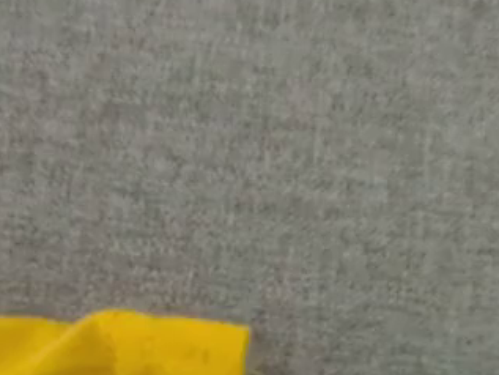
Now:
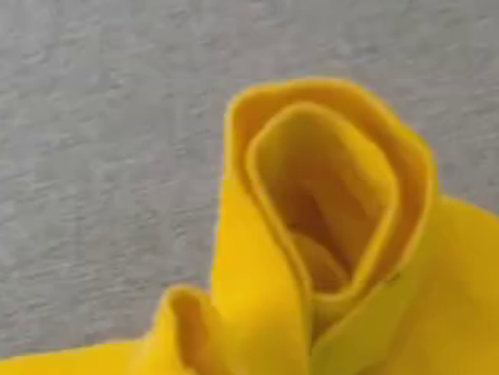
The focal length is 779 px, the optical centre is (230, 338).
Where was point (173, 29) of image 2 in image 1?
out of view
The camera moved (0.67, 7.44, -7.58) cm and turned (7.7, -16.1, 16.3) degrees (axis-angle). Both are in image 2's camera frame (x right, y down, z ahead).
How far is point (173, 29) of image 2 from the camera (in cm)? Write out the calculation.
Same point in image 1: out of view, so can't triangulate
Depth ~ 19.1 cm
